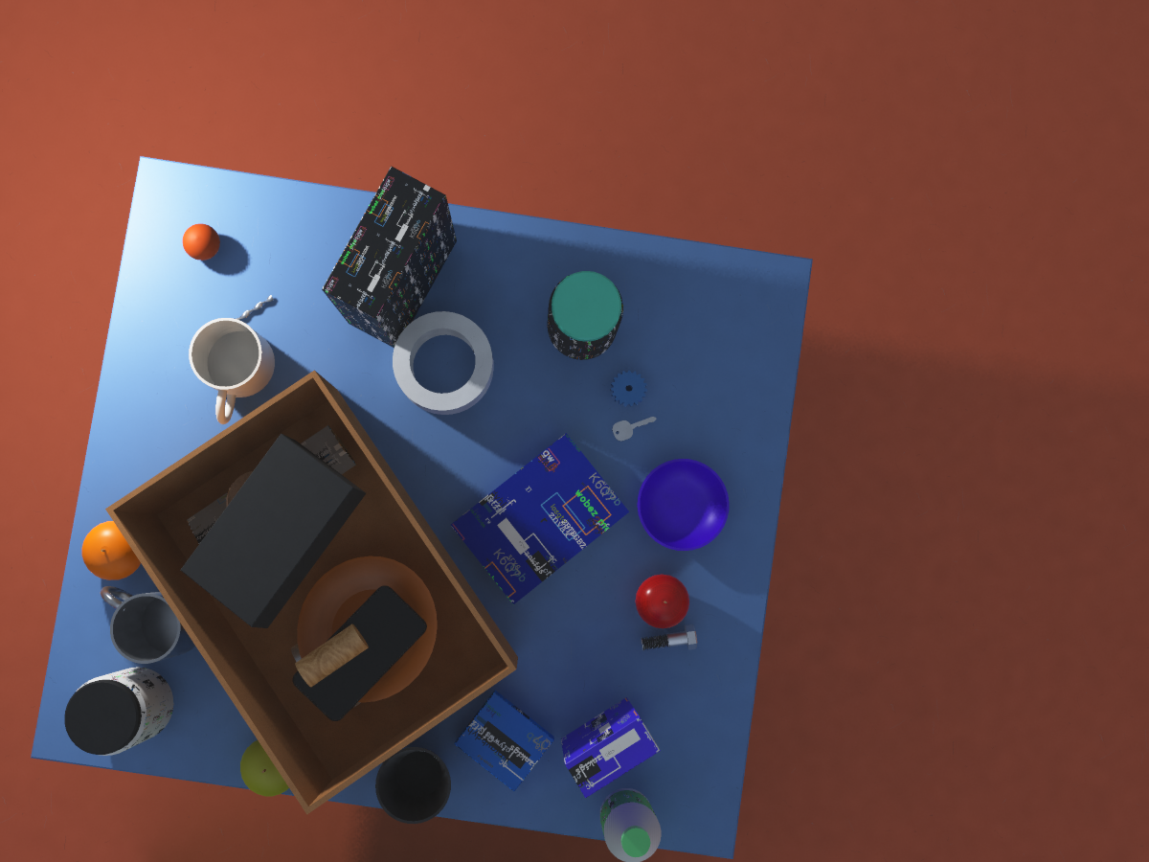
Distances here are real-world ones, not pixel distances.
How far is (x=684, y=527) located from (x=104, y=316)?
1170mm

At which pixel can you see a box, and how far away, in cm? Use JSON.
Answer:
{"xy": [273, 532], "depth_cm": 140.8}

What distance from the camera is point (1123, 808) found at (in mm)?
2238

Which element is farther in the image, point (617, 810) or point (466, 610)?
point (466, 610)

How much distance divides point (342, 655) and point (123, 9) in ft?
4.58

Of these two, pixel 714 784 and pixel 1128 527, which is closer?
pixel 714 784

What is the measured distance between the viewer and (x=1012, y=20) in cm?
235.6

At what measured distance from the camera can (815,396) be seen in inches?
89.95

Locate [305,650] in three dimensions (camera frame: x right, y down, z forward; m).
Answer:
(-0.300, 0.245, 1.508)

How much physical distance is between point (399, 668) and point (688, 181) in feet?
3.74

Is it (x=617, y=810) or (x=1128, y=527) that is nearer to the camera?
(x=617, y=810)

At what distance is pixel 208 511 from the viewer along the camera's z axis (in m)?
1.54

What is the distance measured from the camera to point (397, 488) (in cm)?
147.1

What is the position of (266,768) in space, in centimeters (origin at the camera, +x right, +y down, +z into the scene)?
(-34.1, 37.4, 149.8)

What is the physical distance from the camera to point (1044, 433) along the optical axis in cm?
229.2

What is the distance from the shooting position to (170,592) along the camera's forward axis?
1.42m

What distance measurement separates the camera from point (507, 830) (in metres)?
2.20

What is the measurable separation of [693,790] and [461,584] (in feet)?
1.26

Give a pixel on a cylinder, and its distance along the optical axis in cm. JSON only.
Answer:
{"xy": [331, 655], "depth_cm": 143.4}
